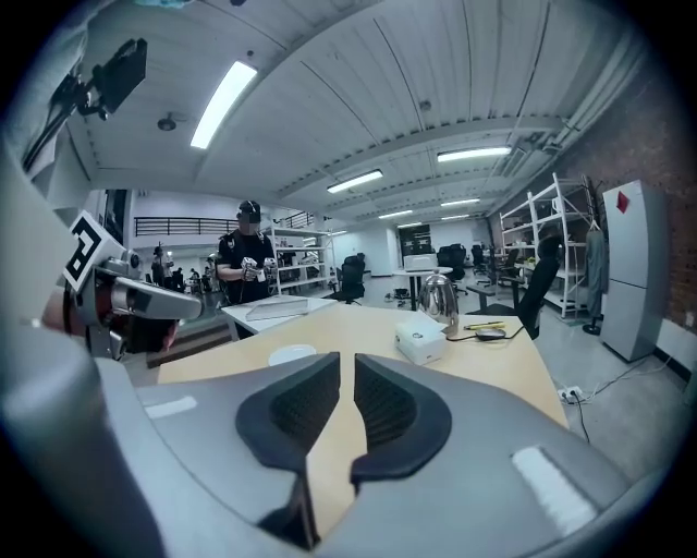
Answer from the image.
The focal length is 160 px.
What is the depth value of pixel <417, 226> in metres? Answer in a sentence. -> The depth of pixel <417, 226> is 5.25m.
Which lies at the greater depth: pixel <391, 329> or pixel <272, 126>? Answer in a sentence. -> Of pixel <391, 329> and pixel <272, 126>, the one sitting further away is pixel <272, 126>.
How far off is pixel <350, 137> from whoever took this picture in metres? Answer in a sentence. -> The distance between the camera and pixel <350, 137> comes out to 2.06m.
